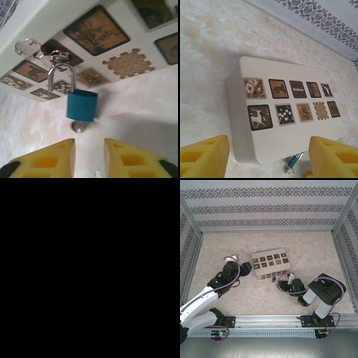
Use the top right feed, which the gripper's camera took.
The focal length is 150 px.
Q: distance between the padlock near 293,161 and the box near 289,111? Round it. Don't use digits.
Twelve centimetres.
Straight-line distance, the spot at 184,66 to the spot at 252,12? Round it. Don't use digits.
Thirty centimetres.
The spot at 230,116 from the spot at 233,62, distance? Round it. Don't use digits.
Thirteen centimetres.
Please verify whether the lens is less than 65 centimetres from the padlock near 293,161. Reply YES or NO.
YES.
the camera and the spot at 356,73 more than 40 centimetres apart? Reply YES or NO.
YES.
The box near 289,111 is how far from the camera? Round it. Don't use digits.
Twenty-six centimetres.
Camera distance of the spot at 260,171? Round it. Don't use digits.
Twenty-eight centimetres.
